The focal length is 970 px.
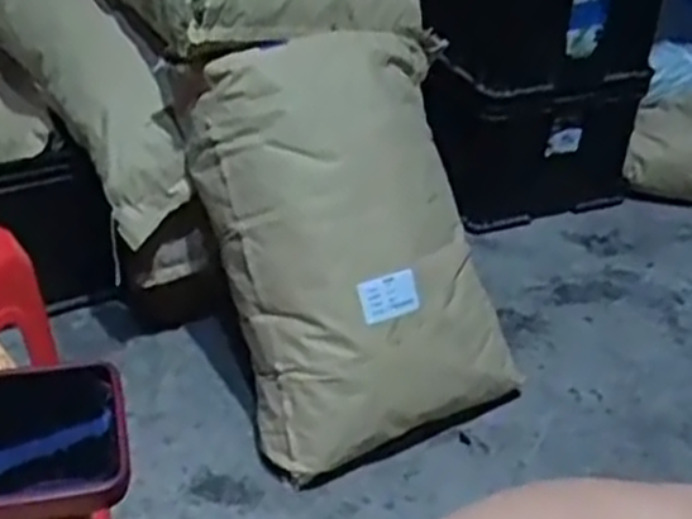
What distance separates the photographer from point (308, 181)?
1398mm

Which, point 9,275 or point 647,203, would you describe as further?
point 647,203

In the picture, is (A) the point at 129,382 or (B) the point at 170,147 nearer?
(B) the point at 170,147

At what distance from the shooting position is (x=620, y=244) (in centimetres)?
211.5

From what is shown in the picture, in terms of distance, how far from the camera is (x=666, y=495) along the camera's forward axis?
13.89 inches

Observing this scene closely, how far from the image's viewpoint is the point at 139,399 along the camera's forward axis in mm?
1666

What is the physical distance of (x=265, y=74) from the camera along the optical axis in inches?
53.78

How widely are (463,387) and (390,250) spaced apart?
280 millimetres

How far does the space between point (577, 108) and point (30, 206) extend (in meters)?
1.138

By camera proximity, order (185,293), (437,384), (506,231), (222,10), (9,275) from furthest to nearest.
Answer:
(506,231) → (185,293) → (437,384) → (222,10) → (9,275)

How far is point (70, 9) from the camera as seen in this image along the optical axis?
159.4 centimetres

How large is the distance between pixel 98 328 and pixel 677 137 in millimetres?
1354

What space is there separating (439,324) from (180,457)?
451mm

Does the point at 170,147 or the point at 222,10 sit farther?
the point at 170,147

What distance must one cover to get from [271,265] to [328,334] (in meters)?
0.131

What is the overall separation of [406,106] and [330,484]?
1.924 feet

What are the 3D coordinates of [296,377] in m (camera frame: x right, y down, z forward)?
(-0.072, 0.173, 1.425)

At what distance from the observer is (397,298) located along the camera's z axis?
1.428 metres

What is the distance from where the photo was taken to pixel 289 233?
141.5cm

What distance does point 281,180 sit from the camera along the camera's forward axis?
139.0cm

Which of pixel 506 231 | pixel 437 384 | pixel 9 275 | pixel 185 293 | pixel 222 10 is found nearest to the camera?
pixel 9 275

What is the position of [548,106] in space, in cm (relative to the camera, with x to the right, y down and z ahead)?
(42.0, -31.7, 202.3)

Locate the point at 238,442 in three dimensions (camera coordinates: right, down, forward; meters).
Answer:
(-0.169, 0.288, 1.528)
